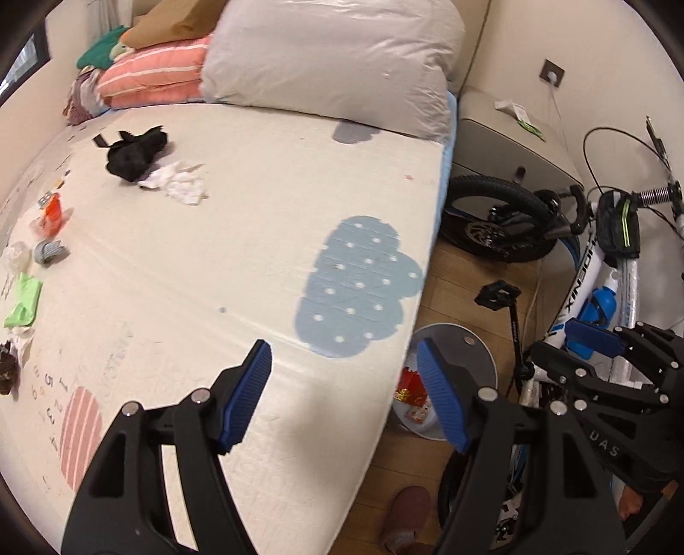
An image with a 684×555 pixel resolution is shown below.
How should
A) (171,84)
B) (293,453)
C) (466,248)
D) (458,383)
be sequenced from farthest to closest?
1. (466,248)
2. (171,84)
3. (293,453)
4. (458,383)

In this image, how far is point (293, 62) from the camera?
31.3cm

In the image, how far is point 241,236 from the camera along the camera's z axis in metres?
0.27

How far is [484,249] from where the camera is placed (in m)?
0.79

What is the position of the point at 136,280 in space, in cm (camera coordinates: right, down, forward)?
(-23.9, 0.4, 23.4)

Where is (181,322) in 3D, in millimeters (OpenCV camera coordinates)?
(-158, 45, 218)

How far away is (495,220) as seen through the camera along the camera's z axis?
686 millimetres

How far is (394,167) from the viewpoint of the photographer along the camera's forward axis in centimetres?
34.4

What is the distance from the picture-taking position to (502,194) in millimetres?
530

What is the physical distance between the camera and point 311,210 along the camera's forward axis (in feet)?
0.96

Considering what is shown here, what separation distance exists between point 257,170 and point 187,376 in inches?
10.70

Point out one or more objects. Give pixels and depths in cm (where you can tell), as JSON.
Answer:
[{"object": "green wrapper", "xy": [26, 299]}, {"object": "crumpled white tissue", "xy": [180, 184], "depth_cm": 29.2}, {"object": "grey nightstand", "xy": [513, 145], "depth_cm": 52.3}, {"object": "bin", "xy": [475, 354], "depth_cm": 47.4}, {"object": "orange wrapper", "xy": [54, 211]}, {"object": "black cloth", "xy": [135, 154], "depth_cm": 27.2}]

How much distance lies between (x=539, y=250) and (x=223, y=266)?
2.763 ft

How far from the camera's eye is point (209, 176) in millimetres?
319

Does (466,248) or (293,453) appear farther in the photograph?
(466,248)

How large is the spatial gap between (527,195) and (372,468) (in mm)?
793

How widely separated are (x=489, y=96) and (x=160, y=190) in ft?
3.41

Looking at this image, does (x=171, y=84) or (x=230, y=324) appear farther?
(x=171, y=84)
